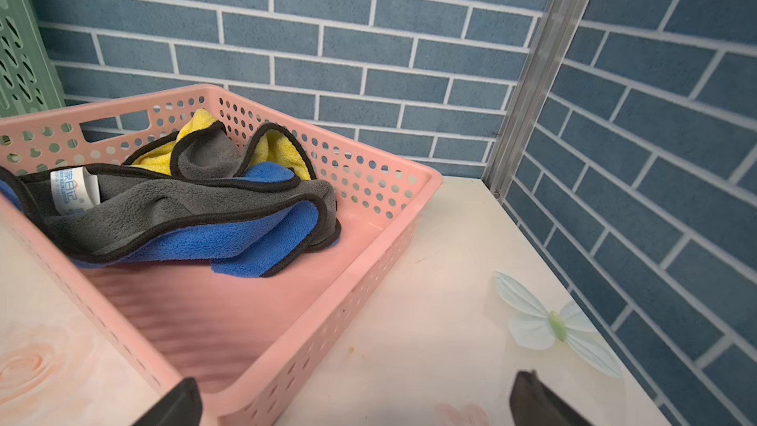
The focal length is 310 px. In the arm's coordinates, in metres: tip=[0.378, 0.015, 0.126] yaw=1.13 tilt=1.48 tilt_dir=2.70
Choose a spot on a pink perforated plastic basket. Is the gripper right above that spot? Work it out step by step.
Pink perforated plastic basket: pixel (245, 334)
Spot straight below the gripper: below the picture
Offset right in the picture ≈ -0.066 m
Offset up in the picture ≈ 0.098 m
Picture right, in the arm's axes = (cos(yaw), sin(yaw)) = (cos(1.13), sin(1.13)) = (0.427, 0.904)
Picture up, in the arm's axes = (-sin(yaw), cos(yaw)) = (-0.904, 0.427)
Move = offset right * picture right + offset up * picture up = -0.066 * (0.427, 0.904) + 0.098 * (-0.904, 0.427) = (-0.117, -0.018) m
Target = tip + move = (0.378, 0.015) + (-0.117, -0.018) = (0.261, -0.003) m
Length of the move = sqrt((-0.117)^2 + (-0.018)^2) = 0.118 m
Lined up (within 0.02 m)? 0.118 >= 0.02, so no
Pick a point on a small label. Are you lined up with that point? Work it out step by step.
Small label: pixel (74, 192)
Spot straight below the gripper: below the picture
Offset right in the picture ≈ -0.223 m
Offset up in the picture ≈ 0.169 m
Picture right, in the arm's axes = (cos(yaw), sin(yaw)) = (cos(1.13), sin(1.13)) = (0.427, 0.904)
Picture up, in the arm's axes = (-sin(yaw), cos(yaw)) = (-0.904, 0.427)
Move = offset right * picture right + offset up * picture up = -0.223 * (0.427, 0.904) + 0.169 * (-0.904, 0.427) = (-0.248, -0.129) m
Target = tip + move = (0.378, 0.015) + (-0.248, -0.129) = (0.130, -0.114) m
Length of the move = sqrt((-0.248)^2 + (-0.129)^2) = 0.280 m
Lined up (within 0.02 m)? 0.280 >= 0.02, so no
